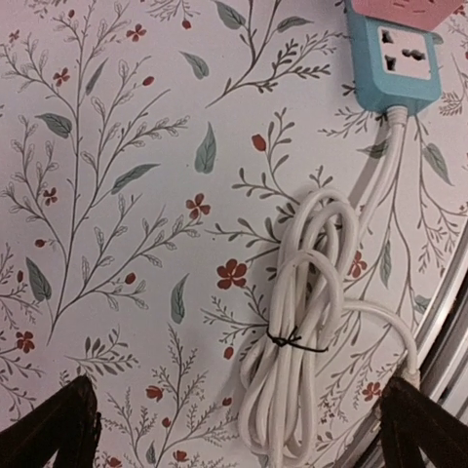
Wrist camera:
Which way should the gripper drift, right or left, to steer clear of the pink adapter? left
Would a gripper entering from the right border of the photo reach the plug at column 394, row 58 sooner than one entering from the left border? yes
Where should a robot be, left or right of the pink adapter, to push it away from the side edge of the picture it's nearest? right
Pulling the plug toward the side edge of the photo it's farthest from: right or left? left
